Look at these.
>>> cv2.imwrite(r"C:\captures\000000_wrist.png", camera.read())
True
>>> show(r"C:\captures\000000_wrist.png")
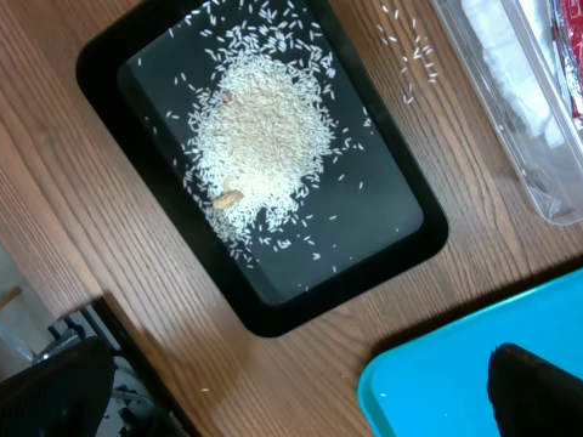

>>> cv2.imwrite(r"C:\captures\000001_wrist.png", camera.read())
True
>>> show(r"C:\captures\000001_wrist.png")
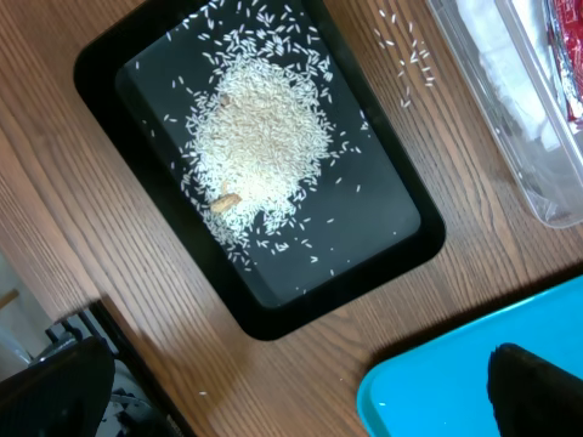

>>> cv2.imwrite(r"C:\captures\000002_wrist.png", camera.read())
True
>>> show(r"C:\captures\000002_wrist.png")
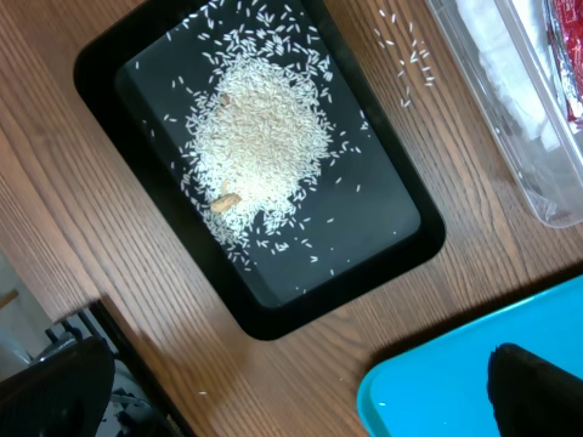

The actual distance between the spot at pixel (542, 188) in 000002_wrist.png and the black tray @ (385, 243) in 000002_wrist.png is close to 14 centimeters.
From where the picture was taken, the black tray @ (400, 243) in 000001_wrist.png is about 35 centimeters away.
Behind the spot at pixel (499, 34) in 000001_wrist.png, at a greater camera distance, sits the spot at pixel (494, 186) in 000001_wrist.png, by 5 centimeters.
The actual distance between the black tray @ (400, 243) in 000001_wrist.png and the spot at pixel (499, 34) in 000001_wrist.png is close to 18 centimeters.
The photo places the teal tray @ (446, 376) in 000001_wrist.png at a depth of 37 centimeters.
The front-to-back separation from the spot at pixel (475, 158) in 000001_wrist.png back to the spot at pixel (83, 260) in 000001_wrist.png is 5 centimeters.
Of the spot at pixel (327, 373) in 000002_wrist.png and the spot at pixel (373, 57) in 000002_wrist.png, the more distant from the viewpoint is the spot at pixel (327, 373) in 000002_wrist.png.
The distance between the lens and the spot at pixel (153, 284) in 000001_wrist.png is 38 centimeters.
